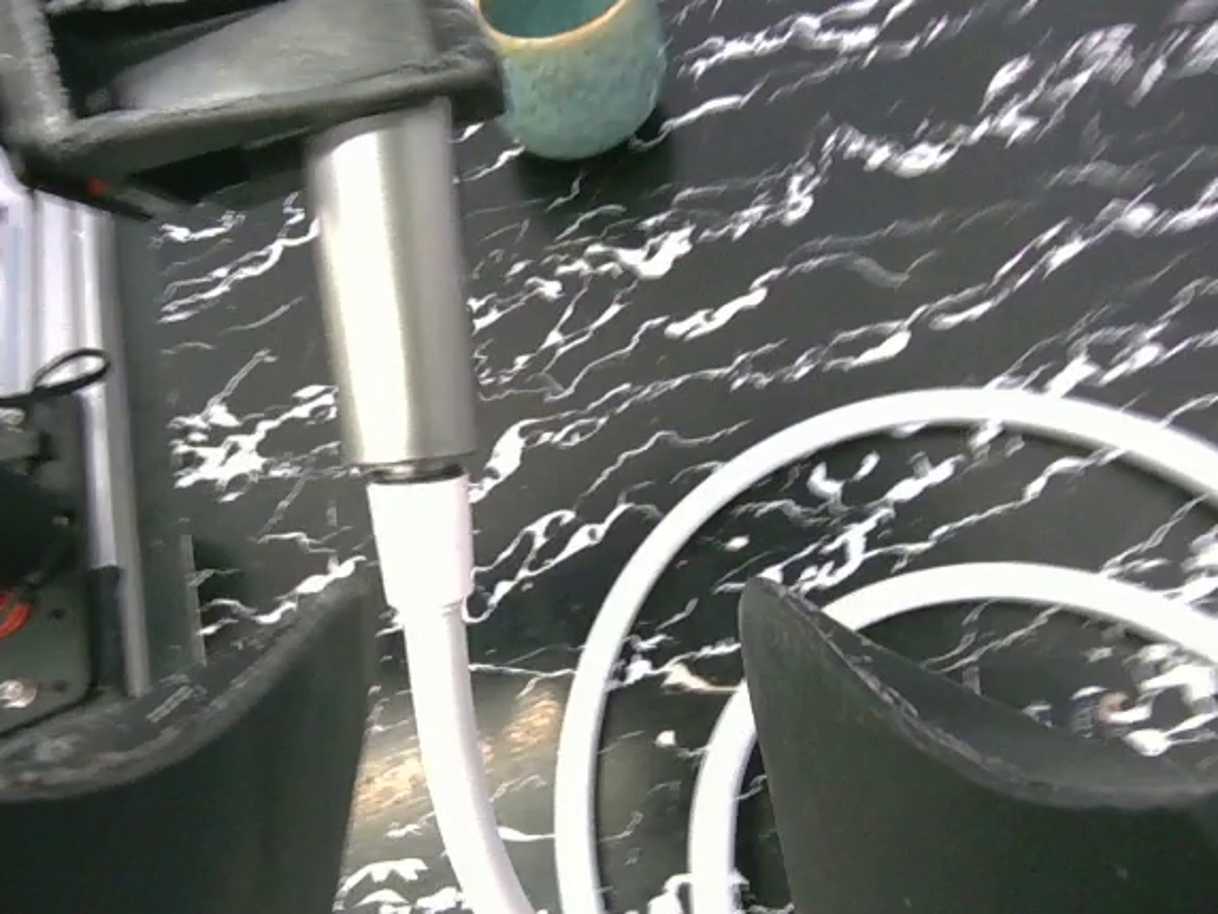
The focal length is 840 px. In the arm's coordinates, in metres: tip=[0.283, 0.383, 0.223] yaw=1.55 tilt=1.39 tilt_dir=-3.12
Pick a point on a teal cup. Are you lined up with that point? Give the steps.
Teal cup: at (603, 47)
Where the gripper would land if it went straight down: (683, 788)
Offset right in the image ≈ -0.003 m
Offset up in the image ≈ 0.348 m
Image right, in the arm's axes = (cos(yaw), sin(yaw)) = (cos(1.55), sin(1.55)) = (0.021, 1.000)
Image up, in the arm's axes = (-sin(yaw), cos(yaw)) = (-1.000, 0.021)
Move = offset right × image right + offset up × image up = -0.003 × (0.021, 1.000) + 0.348 × (-1.000, 0.021) = (-0.348, 0.004) m
Goal = tip + move = (0.283, 0.383) + (-0.348, 0.004) = (-0.065, 0.387) m
Distance to move = √((-0.348)² + 0.004²) = 0.348 m
Lined up (within 0.02 m)? 0.348 ≥ 0.02, so no
